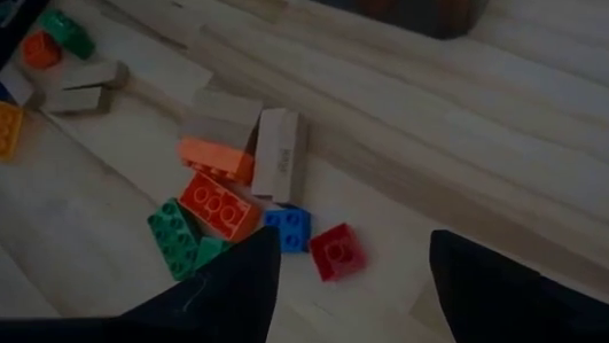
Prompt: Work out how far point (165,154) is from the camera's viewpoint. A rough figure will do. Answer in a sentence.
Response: From the viewpoint of this photo, point (165,154) is 370 millimetres away.

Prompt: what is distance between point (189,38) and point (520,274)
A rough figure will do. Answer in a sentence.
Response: The distance from point (189,38) to point (520,274) is 403 millimetres.

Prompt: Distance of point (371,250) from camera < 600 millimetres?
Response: yes

